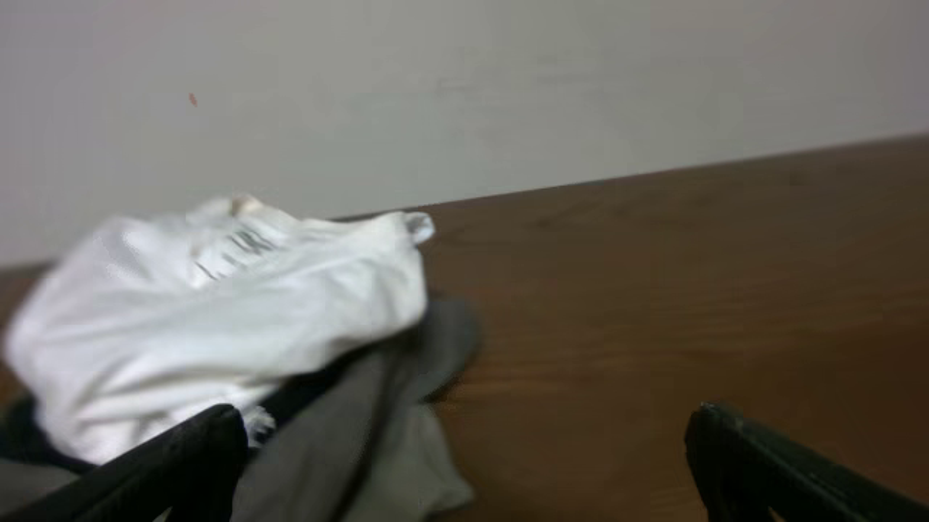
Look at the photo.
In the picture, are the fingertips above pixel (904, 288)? No.
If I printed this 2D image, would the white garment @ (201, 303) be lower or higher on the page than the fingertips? Higher.
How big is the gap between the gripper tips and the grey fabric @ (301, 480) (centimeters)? 14.8 cm.
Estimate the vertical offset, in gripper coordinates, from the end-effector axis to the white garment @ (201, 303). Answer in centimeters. Down by 4.3 cm.
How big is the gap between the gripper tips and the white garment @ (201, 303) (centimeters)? 17.9 cm.
